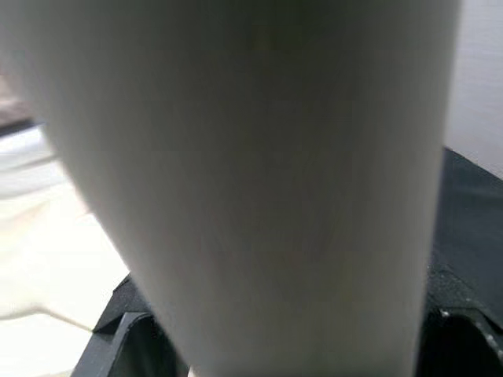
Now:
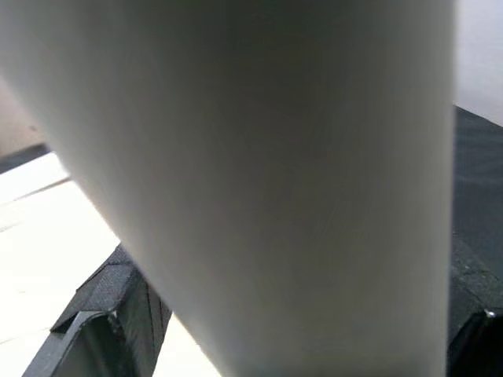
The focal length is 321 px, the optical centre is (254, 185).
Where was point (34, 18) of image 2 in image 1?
out of view
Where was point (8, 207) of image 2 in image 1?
out of view
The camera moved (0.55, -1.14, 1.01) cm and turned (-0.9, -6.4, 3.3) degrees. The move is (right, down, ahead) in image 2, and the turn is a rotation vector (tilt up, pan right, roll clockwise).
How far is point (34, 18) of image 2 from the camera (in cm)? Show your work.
Match in image 1: out of view, so can't triangulate
Depth by eye ≈ 4.4 cm
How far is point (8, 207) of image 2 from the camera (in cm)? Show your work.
Match in image 1: out of view, so can't triangulate
Depth by eye ≈ 33.7 cm
